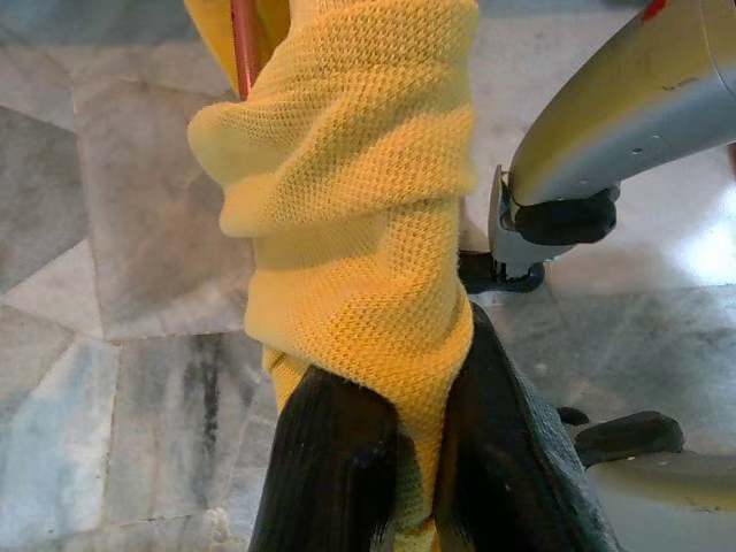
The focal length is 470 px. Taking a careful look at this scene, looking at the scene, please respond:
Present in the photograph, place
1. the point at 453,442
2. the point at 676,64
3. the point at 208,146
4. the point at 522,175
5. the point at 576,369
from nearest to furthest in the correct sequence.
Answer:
the point at 453,442, the point at 208,146, the point at 676,64, the point at 522,175, the point at 576,369

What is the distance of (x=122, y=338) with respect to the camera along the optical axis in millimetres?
725

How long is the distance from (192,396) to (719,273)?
0.857 m

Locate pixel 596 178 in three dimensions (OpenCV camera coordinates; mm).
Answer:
(170, -73, 348)

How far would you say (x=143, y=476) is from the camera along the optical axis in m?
0.682

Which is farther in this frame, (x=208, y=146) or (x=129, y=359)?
(x=129, y=359)

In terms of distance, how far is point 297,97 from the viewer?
0.071 metres

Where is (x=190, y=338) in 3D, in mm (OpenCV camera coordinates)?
(-284, 99, 726)

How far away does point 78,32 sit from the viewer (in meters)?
0.872

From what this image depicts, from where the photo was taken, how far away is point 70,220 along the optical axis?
771 millimetres

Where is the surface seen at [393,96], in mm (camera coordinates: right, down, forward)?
(3, -25, 64)

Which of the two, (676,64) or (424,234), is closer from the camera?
(424,234)

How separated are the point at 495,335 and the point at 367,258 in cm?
2.4

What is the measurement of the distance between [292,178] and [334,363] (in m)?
0.030

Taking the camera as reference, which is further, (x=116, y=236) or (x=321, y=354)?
(x=116, y=236)

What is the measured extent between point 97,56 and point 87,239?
0.367 m

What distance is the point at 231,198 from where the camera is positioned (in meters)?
0.107

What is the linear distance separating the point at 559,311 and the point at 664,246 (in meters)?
0.210

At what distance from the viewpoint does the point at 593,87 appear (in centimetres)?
29.9

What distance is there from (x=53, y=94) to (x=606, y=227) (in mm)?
948

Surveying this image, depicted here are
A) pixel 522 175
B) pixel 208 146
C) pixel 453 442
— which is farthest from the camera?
pixel 522 175

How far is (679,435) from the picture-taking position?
1.117 ft

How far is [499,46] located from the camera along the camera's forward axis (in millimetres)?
862
